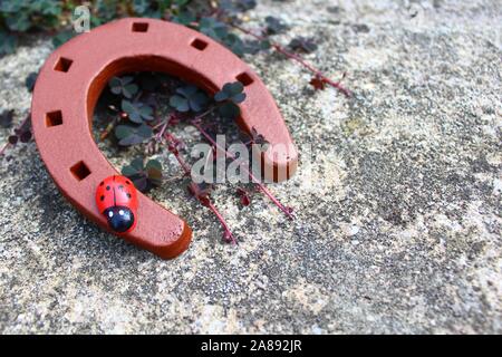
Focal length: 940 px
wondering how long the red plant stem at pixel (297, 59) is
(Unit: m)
0.05m
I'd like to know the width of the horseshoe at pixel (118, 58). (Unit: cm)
7cm
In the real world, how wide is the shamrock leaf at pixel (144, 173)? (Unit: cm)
1cm
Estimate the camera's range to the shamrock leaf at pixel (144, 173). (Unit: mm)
274mm
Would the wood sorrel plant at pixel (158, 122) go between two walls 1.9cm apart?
no
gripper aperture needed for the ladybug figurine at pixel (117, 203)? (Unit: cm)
1cm
